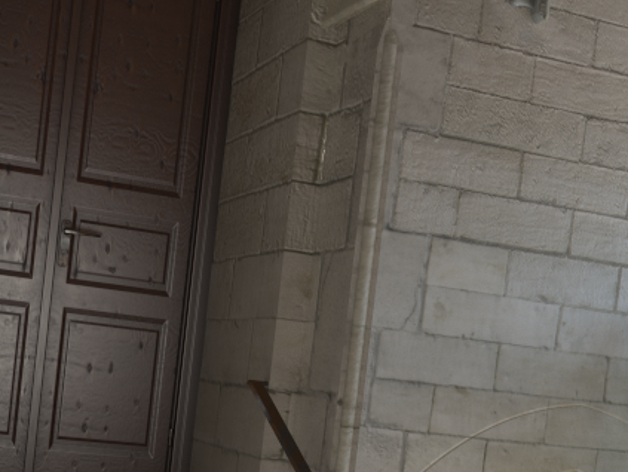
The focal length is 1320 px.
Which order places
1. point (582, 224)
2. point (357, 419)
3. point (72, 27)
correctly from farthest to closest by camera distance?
1. point (72, 27)
2. point (582, 224)
3. point (357, 419)

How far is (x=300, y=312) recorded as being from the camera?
3891mm

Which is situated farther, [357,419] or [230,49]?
[230,49]

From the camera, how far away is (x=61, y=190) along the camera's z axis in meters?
4.47

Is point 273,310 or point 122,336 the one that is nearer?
point 273,310

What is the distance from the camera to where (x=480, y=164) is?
3683 mm

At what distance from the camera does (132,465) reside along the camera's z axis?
4499 mm

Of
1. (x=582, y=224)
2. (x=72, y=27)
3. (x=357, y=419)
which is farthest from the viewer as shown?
(x=72, y=27)

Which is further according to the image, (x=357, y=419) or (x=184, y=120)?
(x=184, y=120)

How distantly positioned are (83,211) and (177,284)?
0.39m

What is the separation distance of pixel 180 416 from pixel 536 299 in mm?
1436

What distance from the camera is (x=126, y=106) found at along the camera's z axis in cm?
457

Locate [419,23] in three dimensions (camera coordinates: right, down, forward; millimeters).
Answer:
(286, -565, 3640)

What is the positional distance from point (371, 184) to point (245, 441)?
931 millimetres

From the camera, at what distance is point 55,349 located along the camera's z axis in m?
4.44

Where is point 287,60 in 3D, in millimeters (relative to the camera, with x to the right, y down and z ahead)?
(-77, -524, 4111)

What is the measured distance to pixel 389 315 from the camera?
11.7 ft

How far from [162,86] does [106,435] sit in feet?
3.94

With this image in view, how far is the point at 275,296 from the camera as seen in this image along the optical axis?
3.90m

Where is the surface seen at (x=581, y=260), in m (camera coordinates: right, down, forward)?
(0.77, 0.07, 3.78)

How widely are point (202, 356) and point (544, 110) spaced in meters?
1.52

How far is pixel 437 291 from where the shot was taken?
3.62 metres

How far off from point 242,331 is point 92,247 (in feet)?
2.20
